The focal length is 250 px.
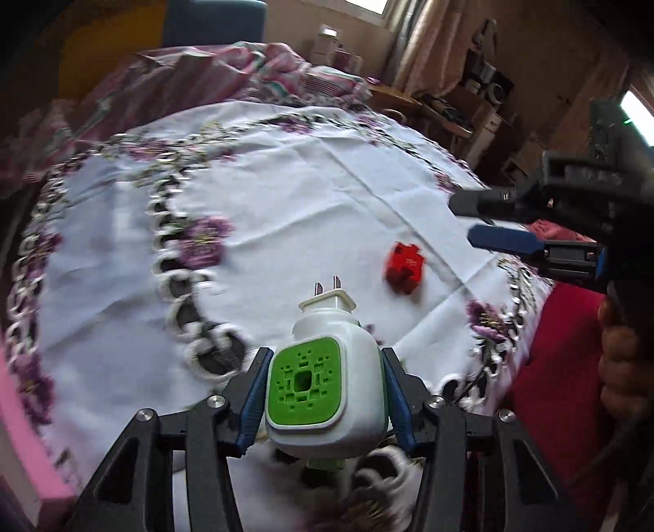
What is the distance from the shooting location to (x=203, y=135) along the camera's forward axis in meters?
0.29

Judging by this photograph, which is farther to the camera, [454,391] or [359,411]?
[454,391]

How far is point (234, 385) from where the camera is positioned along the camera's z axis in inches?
3.35

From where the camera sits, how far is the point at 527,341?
0.714 feet

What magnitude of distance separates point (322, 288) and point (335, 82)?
0.55 metres

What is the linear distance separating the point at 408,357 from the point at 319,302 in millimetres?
86

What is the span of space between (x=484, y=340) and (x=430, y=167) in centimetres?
35.0

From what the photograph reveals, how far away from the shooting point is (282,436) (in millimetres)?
82

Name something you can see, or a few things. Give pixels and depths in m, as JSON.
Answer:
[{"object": "red block", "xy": [404, 266], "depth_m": 0.204}, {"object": "white embroidered tablecloth", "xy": [286, 197], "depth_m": 0.245}]

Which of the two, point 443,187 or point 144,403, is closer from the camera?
point 144,403

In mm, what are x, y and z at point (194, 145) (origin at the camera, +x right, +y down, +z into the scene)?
(-177, -191, 268)

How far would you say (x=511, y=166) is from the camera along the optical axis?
1.72m

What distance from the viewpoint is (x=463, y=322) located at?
0.20 meters

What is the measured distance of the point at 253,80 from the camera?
0.39 meters

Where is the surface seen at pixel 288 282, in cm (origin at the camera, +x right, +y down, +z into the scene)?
(-2.7, -0.3, 18.6)

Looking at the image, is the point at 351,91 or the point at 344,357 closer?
the point at 344,357

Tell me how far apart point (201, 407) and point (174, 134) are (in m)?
0.38

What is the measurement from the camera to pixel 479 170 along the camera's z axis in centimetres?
181.2
